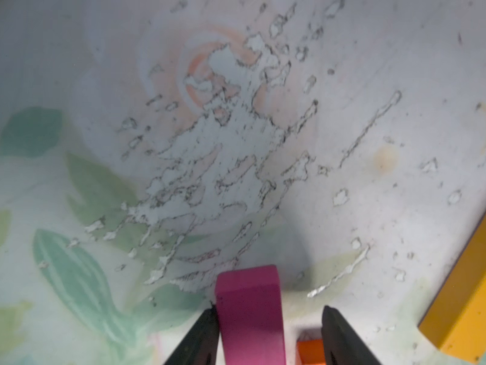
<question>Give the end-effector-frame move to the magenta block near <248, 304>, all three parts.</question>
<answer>left: 0.009 metres; up: 0.008 metres; back: 0.004 metres</answer>
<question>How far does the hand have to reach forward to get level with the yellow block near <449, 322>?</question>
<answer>0.005 metres</answer>
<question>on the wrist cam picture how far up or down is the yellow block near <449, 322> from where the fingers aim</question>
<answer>down: 0.017 metres</answer>
